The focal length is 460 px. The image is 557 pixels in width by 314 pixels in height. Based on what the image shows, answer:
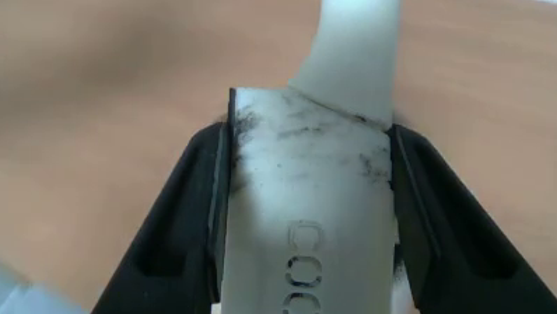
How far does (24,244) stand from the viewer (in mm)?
513

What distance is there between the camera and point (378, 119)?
0.136 m

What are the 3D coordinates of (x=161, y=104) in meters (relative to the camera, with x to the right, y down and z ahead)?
(-0.161, -0.072, 0.621)

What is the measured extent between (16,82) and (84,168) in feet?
0.811

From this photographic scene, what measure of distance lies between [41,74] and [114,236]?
34.6cm

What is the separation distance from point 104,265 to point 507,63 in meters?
0.545

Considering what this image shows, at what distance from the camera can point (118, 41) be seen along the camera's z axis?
72.6cm

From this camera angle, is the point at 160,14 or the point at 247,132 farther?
the point at 160,14

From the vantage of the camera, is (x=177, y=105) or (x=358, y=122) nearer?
(x=358, y=122)

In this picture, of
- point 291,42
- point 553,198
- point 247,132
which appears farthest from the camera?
point 291,42

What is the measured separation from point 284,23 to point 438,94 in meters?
0.264

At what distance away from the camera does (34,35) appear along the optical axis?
770 mm

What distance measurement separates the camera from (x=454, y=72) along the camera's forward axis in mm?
588

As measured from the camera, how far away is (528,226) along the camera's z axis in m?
0.452

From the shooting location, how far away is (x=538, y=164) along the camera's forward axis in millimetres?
494

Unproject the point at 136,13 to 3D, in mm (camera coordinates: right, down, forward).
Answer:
(-244, -246, 770)

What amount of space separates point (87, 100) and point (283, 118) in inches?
23.07

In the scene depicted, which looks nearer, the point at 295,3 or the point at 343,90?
the point at 343,90

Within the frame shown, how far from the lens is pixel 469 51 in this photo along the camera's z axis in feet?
1.967

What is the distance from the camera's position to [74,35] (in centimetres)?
75.3

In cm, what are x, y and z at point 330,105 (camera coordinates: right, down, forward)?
(1.6, -1.5, 13.6)

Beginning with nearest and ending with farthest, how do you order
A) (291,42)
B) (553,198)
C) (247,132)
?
1. (247,132)
2. (553,198)
3. (291,42)

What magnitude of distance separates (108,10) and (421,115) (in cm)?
56.5
